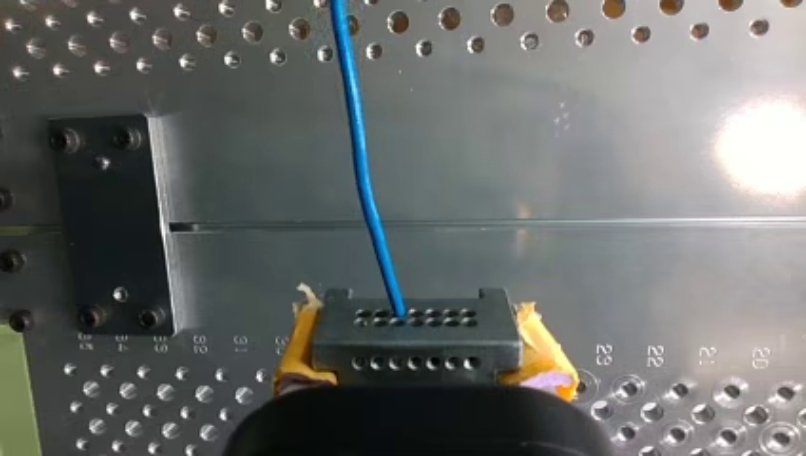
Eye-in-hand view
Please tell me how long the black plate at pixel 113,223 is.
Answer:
approximately 3.9 in
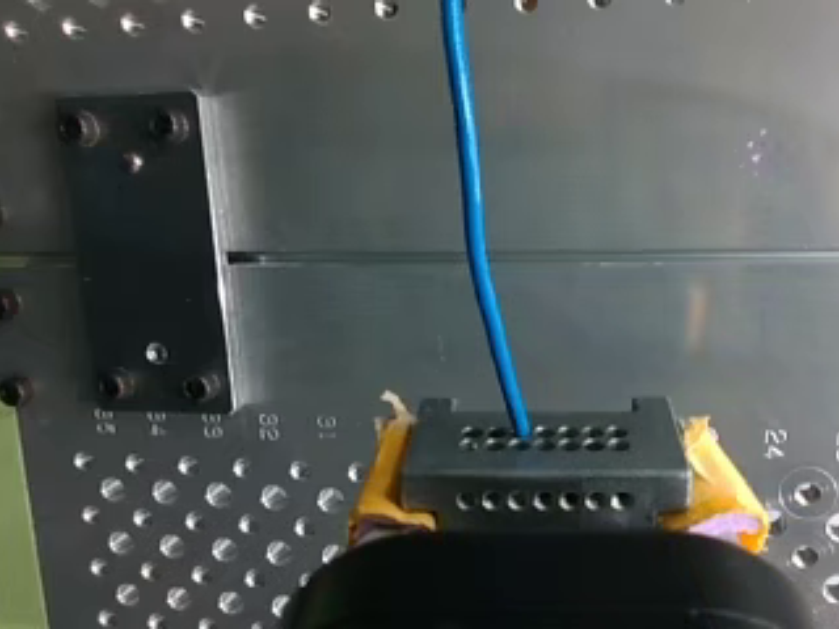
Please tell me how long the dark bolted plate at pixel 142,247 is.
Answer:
approximately 3.9 in
